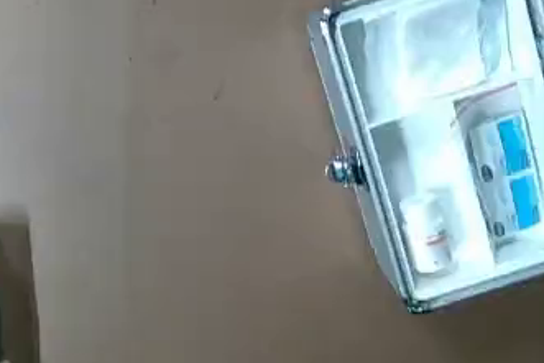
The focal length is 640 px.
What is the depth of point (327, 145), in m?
0.60
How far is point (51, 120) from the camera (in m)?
0.59
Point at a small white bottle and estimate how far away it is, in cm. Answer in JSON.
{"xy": [419, 209], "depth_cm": 50.4}
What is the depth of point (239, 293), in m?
0.62
